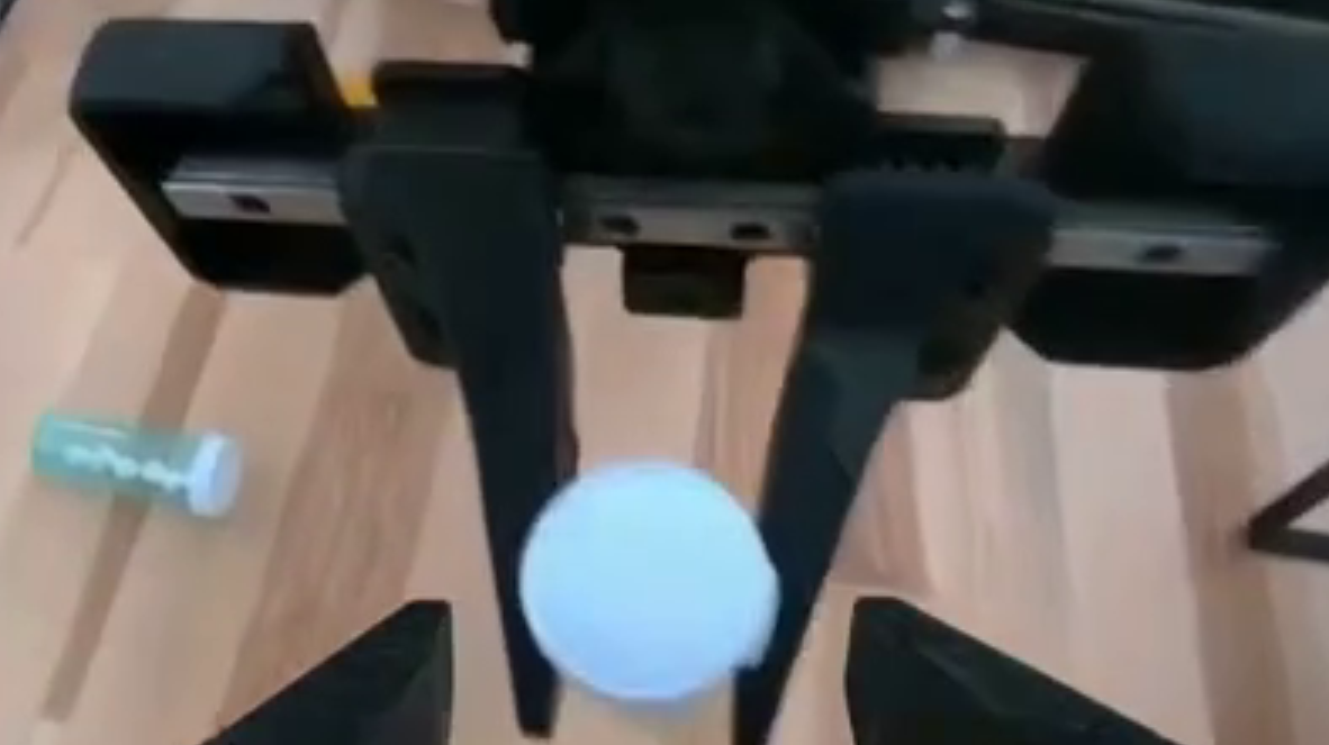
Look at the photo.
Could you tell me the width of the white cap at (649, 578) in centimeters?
Roughly 2.6 cm

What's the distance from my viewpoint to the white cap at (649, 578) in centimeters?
Roughly 11.6 cm

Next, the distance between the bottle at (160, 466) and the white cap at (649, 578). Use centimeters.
Roughly 26.8 cm

